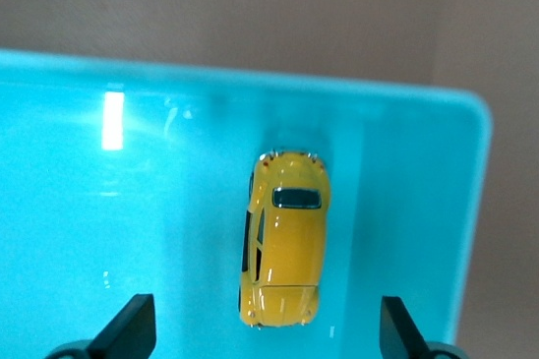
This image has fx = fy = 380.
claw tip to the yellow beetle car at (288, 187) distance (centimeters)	5
